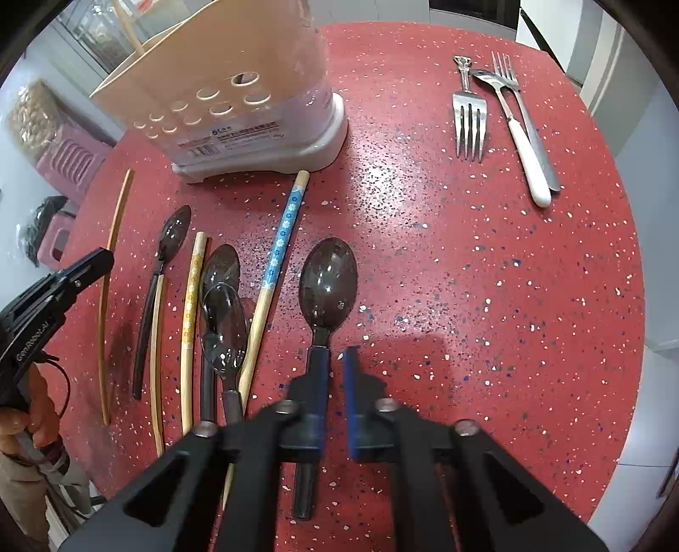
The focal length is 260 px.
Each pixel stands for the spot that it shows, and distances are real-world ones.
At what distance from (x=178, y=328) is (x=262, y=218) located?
0.095m

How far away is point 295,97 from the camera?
11.0 cm

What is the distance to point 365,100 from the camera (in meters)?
0.176

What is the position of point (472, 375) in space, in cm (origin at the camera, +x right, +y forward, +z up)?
(7.0, 11.2, -4.2)

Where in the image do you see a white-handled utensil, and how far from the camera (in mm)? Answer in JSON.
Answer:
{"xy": [526, 161], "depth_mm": 123}

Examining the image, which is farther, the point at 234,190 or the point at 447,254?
the point at 234,190

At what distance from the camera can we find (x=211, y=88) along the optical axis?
0.095 metres

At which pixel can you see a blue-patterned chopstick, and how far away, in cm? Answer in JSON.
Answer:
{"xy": [283, 238], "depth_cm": 14.7}

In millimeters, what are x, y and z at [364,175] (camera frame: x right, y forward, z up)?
(21, 154, 73)

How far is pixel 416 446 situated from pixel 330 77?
292 millimetres

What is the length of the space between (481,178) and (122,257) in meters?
0.314

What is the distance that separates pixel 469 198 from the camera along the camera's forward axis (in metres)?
0.135

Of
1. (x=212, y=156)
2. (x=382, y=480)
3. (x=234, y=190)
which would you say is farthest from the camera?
(x=234, y=190)

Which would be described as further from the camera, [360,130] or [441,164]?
[360,130]

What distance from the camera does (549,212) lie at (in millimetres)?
120

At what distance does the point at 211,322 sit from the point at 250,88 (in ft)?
0.434

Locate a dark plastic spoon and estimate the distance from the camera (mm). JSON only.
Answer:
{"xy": [327, 284], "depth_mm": 134}

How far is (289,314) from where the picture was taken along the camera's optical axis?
0.465 ft

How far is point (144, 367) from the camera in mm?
158

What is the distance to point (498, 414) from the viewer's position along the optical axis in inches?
4.04
